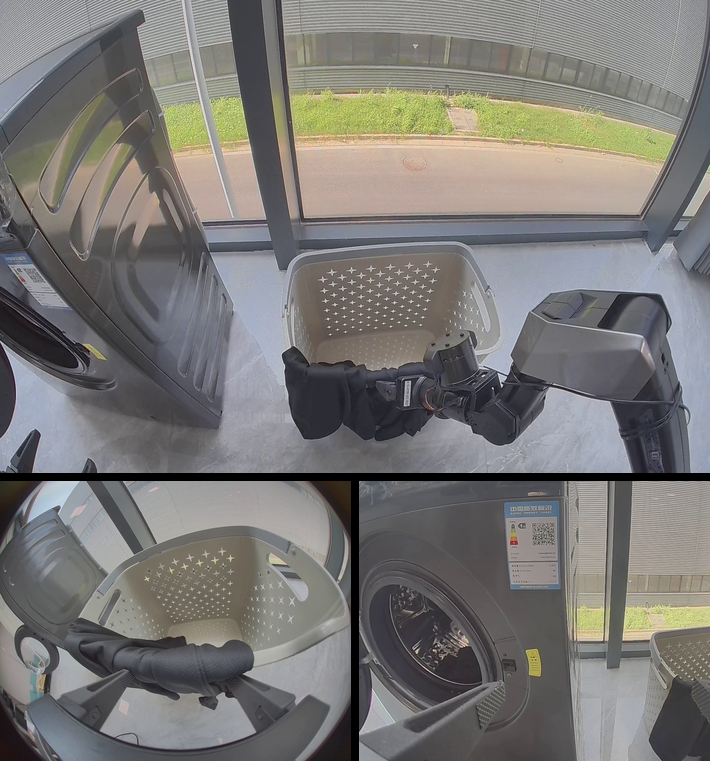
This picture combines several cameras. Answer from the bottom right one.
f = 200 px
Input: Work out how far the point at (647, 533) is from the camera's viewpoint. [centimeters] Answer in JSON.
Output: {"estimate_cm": 72.9}
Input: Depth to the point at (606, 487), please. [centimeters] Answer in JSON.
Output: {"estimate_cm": 65.6}
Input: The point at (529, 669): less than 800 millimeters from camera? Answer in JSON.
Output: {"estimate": true}
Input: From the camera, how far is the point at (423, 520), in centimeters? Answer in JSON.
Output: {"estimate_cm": 25.4}
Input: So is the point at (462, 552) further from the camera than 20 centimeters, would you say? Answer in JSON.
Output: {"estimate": true}
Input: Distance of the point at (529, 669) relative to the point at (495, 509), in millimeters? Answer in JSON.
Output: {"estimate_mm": 242}
